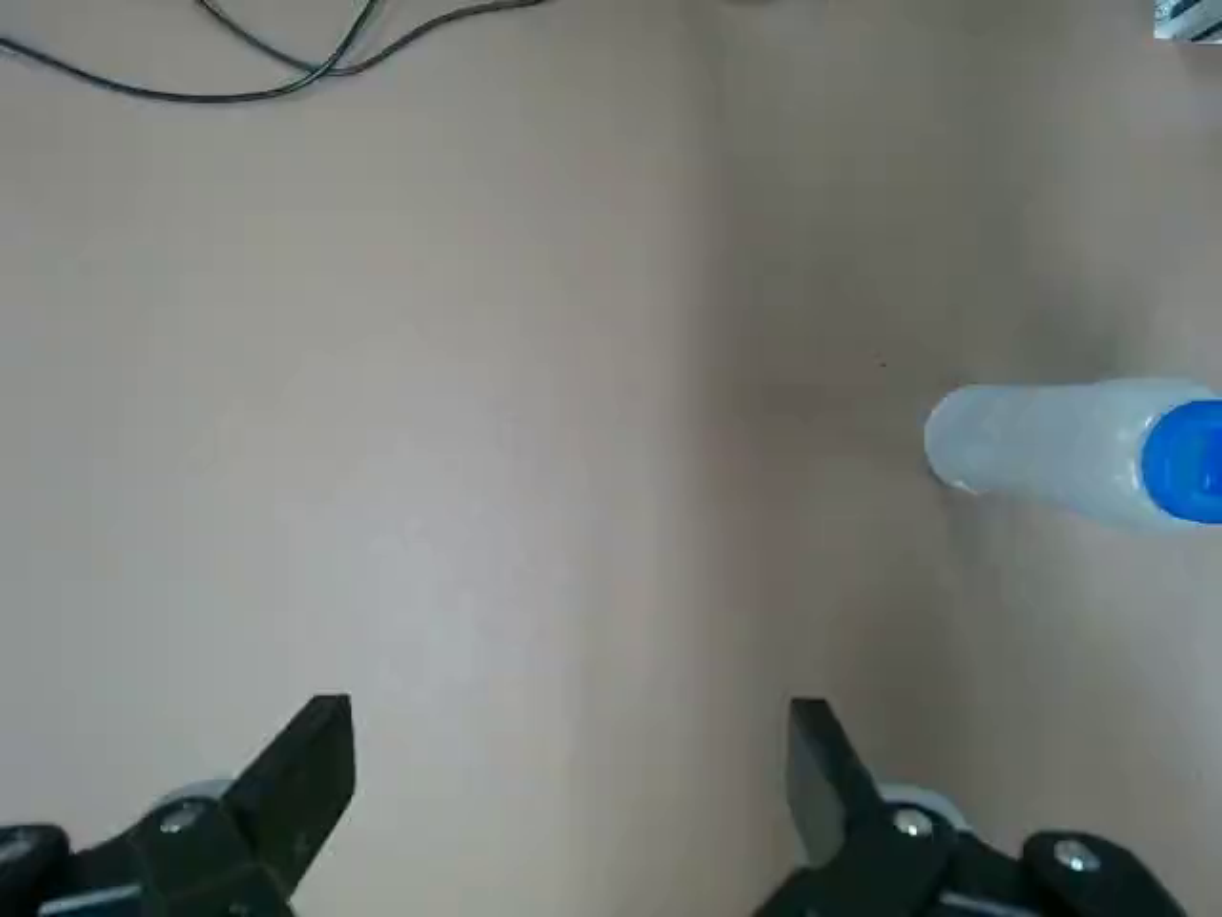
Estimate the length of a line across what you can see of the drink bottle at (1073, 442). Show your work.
True span ≈ 7.7 cm
Edge pixels: (1073, 384), (1073, 511)
Apparent span = 511 − 384 = 127 px
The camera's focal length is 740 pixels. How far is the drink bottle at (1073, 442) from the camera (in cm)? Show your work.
Depth = focal length × true span ÷ apparent span = 740 × 7.7 ÷ 127 = 44.9 cm
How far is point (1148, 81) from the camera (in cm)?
58.0
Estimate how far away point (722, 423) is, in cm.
59.6
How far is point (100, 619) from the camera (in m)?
0.599
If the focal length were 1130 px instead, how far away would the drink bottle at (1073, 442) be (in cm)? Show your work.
Depth = focal length × true span ÷ apparent span = 1130 × 7.7 ÷ 127 = 68.5 cm
